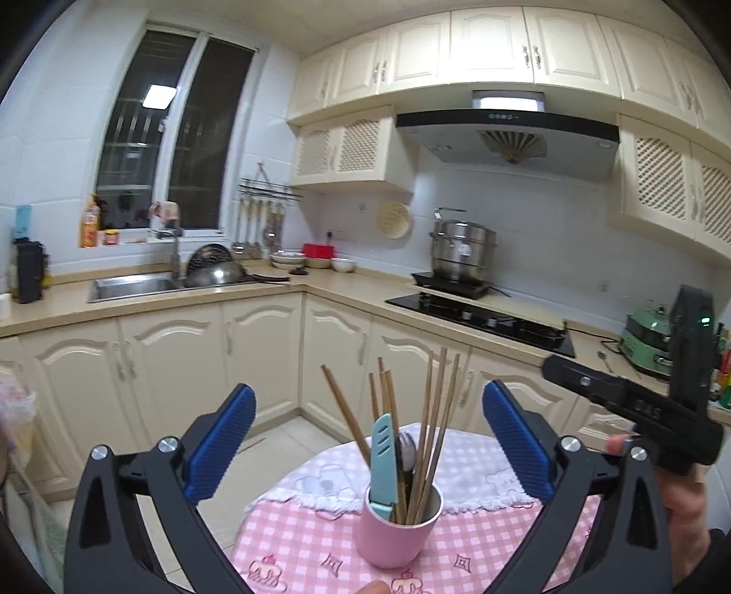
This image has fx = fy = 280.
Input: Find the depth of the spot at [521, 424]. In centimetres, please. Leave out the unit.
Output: 8.1
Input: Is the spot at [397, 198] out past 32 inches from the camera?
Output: Yes
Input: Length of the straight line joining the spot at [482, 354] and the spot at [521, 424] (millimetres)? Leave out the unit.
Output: 842
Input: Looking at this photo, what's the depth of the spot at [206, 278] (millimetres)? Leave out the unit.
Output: 1066
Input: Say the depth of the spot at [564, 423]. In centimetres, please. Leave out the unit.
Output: 68.9
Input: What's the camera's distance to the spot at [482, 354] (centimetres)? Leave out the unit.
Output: 85.1
